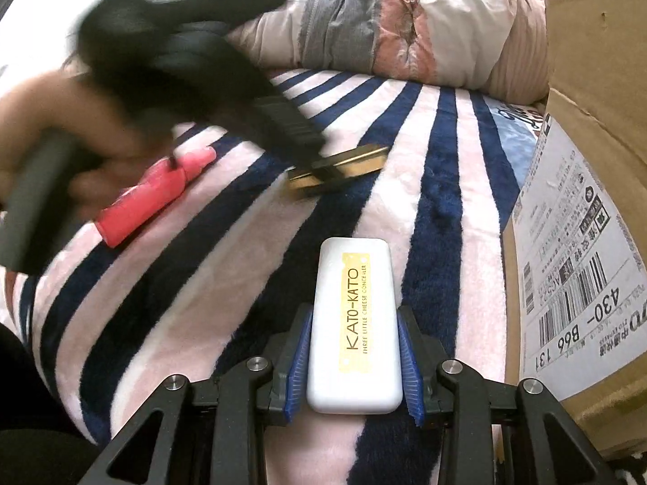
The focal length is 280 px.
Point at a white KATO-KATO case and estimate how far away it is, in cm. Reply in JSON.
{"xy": [354, 323], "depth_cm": 10.6}
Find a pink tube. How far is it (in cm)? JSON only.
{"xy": [157, 195], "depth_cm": 16.0}
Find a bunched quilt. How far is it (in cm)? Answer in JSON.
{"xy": [423, 25], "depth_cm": 38.6}
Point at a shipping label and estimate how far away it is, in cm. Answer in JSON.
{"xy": [579, 277], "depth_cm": 6.8}
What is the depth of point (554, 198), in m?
0.10
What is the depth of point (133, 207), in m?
0.14
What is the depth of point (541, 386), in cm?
6.0
